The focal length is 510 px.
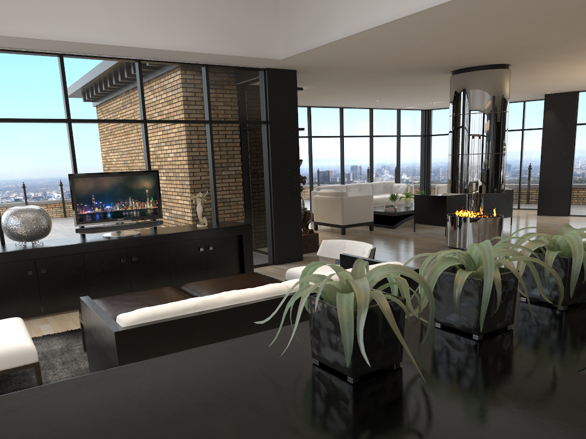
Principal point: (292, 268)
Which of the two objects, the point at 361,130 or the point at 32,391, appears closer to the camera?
the point at 32,391

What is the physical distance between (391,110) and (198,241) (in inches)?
363

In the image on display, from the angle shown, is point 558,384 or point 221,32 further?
point 221,32

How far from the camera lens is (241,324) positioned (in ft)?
8.99

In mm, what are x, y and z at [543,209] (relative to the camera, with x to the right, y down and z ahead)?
(5863, -1365, 11803)

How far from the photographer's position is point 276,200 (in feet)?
23.7

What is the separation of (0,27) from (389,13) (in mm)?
3613

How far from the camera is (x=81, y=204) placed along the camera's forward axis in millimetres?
5458

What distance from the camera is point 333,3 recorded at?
535 centimetres

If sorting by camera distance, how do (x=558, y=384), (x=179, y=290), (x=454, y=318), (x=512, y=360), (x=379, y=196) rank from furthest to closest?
(x=379, y=196)
(x=179, y=290)
(x=454, y=318)
(x=512, y=360)
(x=558, y=384)

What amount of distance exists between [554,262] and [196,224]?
5415 millimetres

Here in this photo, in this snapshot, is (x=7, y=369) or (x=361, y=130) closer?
(x=7, y=369)

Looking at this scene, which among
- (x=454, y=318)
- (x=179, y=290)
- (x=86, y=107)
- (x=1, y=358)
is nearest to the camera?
(x=454, y=318)

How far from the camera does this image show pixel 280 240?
7.38m

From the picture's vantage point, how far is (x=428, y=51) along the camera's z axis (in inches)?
242

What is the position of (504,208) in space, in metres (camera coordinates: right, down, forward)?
(4.30, -1.21, 10.28)

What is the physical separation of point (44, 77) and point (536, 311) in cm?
576

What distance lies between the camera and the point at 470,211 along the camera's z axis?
25.9 feet

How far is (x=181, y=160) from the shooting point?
649cm

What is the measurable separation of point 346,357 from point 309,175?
11.7 meters

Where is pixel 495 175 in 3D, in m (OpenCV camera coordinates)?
(3.03, -1.39, 7.56)

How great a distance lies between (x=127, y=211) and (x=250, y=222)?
1923 mm

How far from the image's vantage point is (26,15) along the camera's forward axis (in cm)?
478
